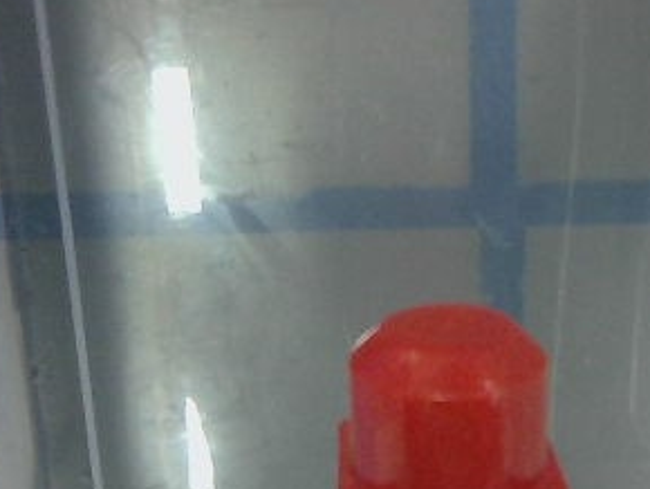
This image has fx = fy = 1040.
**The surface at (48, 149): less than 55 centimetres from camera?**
yep

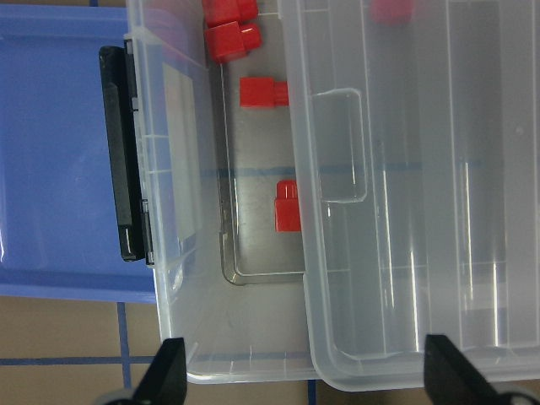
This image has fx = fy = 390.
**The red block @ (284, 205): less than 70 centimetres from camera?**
yep

